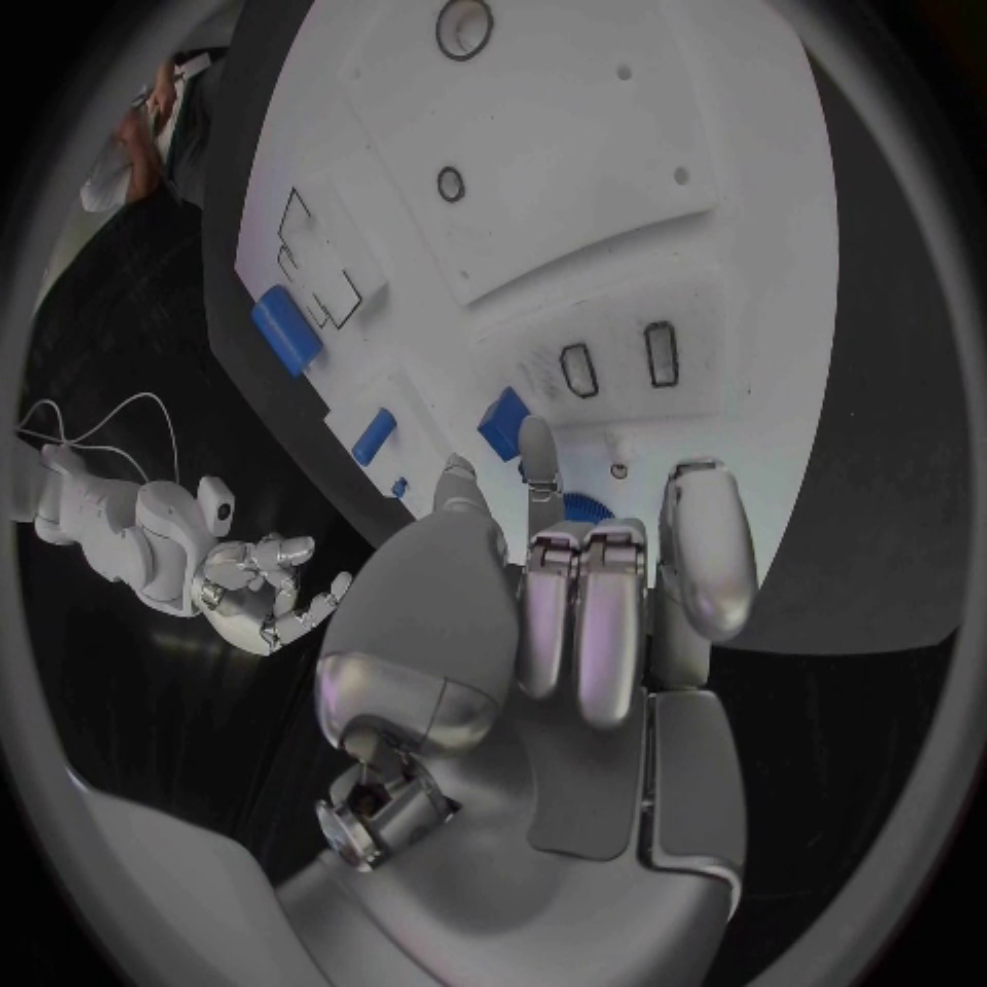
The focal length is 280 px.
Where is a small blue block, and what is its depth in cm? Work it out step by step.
Position in the image: (502, 422)
Opposite edges: (487, 441), (527, 409)
Size in pixels = √((527 - 487)² + (441 - 409)²) = 51 px
Real size ≈ 2.6 cm
Depth = focal length × real size / size in pixels = 280 × 2.6 / 51 = 14.3 cm
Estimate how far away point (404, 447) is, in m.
0.20
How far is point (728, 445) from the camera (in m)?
0.11
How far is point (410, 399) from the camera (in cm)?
16.5
